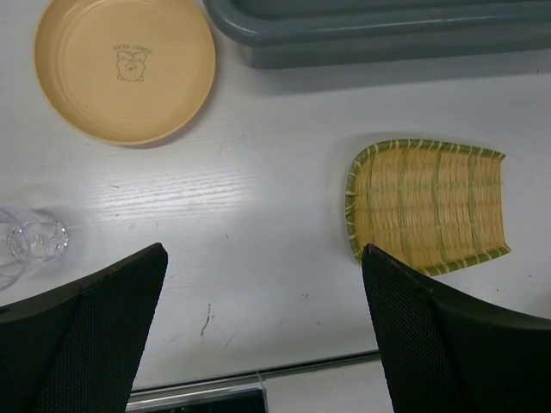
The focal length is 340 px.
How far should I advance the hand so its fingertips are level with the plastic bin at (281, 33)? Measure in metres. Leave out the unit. 0.200
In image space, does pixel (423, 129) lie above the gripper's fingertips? yes
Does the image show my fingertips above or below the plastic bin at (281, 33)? below
